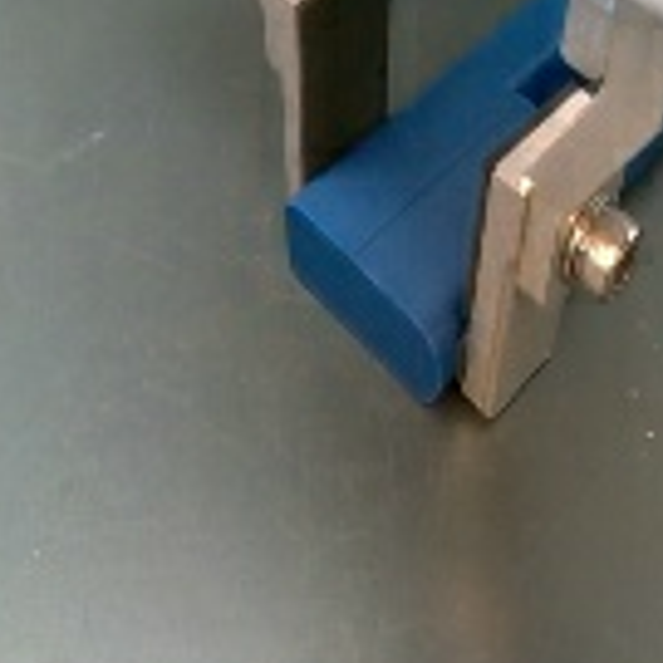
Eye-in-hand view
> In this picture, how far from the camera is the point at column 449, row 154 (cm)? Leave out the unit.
15.5
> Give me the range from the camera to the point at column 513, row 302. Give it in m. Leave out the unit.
0.120
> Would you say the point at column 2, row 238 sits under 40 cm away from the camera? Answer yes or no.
Yes
